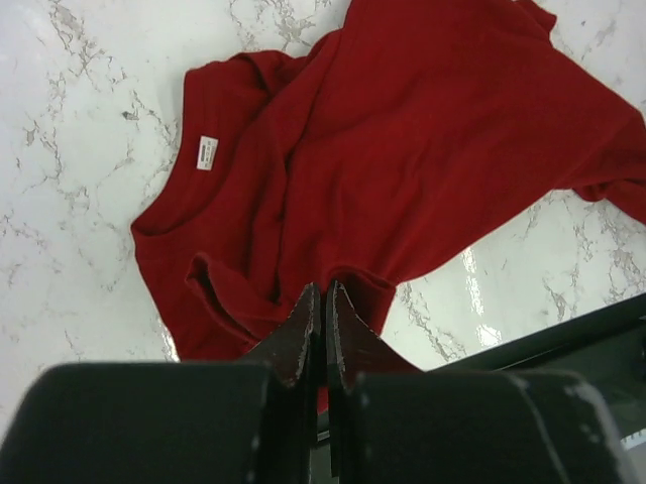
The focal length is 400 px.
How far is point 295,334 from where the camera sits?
0.311 feet

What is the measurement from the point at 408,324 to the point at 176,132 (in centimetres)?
26.6

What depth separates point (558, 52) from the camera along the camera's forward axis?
0.382 m

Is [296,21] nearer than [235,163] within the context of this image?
No

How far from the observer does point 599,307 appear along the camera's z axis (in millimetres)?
432

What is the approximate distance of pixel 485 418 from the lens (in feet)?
0.102

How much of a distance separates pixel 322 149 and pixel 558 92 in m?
0.245

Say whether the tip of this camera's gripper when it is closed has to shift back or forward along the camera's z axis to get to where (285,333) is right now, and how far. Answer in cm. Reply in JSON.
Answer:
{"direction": "back", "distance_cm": 5.3}

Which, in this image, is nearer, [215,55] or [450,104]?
[215,55]

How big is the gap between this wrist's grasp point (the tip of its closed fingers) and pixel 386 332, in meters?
0.235

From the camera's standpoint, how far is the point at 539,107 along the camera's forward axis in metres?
0.376

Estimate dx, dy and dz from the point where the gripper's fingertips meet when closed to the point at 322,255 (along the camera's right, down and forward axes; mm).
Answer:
(-3, -9, 179)

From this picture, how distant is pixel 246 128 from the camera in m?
0.315

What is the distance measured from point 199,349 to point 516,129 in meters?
0.349

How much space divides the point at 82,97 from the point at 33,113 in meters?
0.036

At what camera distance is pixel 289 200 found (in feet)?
1.046

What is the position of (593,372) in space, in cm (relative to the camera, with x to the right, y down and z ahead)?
(28.9, 14.1, 42.7)

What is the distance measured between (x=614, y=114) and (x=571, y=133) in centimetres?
5.5

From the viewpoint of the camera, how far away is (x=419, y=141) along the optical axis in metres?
0.359

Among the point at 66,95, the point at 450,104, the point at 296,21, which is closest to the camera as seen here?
the point at 66,95

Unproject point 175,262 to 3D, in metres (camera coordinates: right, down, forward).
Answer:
(-0.121, 0.015, 0.311)

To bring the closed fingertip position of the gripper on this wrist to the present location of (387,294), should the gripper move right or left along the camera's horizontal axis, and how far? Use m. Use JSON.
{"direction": "right", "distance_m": 0.022}

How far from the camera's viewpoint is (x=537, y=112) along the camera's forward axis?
14.82 inches

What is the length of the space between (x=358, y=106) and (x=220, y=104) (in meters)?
0.116

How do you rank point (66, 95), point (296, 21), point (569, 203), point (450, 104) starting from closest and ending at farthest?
point (66, 95) < point (296, 21) < point (450, 104) < point (569, 203)

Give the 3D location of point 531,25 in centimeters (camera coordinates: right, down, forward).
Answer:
(19.3, -20.7, 37.1)

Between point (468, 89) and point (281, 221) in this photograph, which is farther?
point (468, 89)
